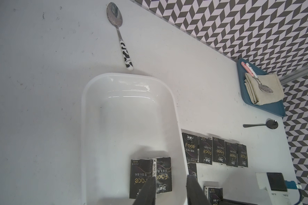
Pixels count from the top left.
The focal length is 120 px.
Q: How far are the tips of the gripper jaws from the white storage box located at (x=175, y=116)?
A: 16.2 cm
